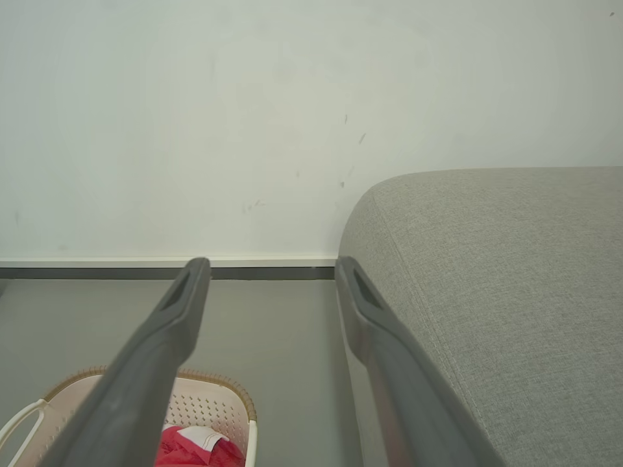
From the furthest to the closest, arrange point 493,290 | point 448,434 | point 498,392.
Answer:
point 493,290 → point 498,392 → point 448,434

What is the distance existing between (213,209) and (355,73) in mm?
379

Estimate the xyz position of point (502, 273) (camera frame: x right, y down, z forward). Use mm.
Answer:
(168, 35, 286)

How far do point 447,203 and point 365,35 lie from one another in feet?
1.050

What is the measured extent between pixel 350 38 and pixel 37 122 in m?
0.605

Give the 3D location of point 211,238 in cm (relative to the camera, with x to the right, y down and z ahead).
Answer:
(-23.0, 1.0, 70.6)

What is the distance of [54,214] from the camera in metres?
0.665

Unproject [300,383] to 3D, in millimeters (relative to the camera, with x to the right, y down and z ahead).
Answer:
(-20, 272, 548)

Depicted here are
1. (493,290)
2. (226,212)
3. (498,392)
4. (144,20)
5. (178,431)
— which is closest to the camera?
(498,392)

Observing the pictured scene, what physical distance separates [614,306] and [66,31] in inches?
31.35

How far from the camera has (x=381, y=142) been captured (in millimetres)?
612

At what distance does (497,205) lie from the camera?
0.375m

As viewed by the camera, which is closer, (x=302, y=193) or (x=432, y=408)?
(x=432, y=408)

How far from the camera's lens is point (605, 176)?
0.431 meters

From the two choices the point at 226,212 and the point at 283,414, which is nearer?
the point at 283,414

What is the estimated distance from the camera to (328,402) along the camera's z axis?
522 mm

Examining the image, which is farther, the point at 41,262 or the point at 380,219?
the point at 41,262

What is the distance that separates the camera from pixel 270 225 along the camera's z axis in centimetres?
69.4

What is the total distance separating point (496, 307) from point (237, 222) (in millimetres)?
536

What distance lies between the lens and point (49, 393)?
366 millimetres

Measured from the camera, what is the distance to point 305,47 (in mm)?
532

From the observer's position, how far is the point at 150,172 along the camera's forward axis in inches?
24.72

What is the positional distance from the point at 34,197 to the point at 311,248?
0.638m
